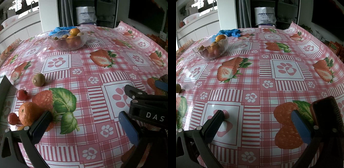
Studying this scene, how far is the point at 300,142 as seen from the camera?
0.269 ft

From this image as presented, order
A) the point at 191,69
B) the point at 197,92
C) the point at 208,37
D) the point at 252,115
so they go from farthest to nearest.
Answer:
the point at 208,37 → the point at 191,69 → the point at 197,92 → the point at 252,115

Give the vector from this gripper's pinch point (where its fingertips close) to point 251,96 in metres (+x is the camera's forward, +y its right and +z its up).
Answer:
(0.005, -0.010, 0.022)

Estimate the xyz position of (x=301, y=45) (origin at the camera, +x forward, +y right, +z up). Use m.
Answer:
(0.270, 0.174, 0.160)

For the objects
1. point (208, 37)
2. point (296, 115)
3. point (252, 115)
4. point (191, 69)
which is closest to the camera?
point (296, 115)

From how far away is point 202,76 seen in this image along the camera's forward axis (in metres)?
0.165

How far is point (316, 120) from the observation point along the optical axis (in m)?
0.095

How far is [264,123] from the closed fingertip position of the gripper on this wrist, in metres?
0.027

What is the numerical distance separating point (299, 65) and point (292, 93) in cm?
9.6

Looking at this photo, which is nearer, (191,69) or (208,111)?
(208,111)

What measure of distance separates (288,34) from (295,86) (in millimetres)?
371

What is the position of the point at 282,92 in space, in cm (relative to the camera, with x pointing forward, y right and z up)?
(13.9, 4.1, -1.4)

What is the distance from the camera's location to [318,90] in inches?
5.53

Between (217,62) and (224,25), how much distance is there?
1160 mm

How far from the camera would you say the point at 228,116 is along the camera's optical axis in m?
0.108

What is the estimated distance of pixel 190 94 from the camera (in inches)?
5.09

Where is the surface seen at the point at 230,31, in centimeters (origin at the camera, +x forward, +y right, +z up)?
(35.1, -15.8, 29.3)

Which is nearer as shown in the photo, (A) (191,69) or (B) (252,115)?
(B) (252,115)

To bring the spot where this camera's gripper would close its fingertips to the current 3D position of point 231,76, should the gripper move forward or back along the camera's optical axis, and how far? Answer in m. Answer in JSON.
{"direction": "forward", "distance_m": 0.033}

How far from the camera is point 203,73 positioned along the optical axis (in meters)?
0.171

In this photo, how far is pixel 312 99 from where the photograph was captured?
129 mm

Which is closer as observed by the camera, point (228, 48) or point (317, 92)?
point (317, 92)

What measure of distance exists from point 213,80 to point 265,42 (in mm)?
232

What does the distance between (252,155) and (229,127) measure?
0.053m

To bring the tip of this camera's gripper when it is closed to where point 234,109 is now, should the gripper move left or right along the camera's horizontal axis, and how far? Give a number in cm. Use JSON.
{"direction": "left", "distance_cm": 3.7}

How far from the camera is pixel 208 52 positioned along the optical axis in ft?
0.597

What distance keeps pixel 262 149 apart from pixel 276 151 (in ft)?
0.066
